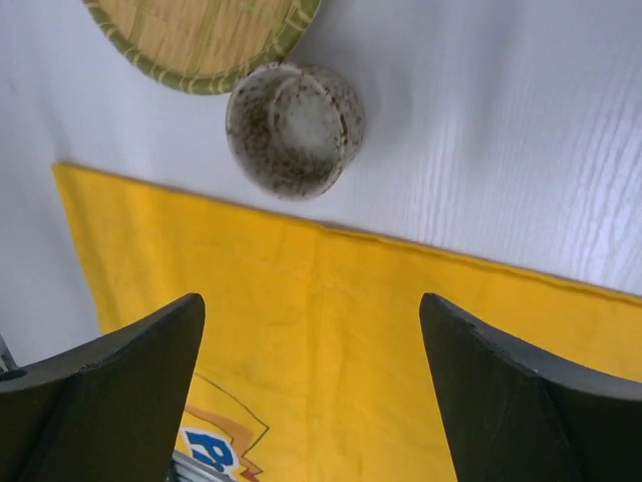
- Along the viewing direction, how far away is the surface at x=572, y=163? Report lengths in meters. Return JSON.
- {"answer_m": 0.186}
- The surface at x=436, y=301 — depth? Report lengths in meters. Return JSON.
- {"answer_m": 0.132}
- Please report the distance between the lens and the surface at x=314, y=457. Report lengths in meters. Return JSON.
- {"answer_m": 0.391}
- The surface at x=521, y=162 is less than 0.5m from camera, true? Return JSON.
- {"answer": true}
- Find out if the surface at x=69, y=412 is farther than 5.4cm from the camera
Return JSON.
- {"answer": true}
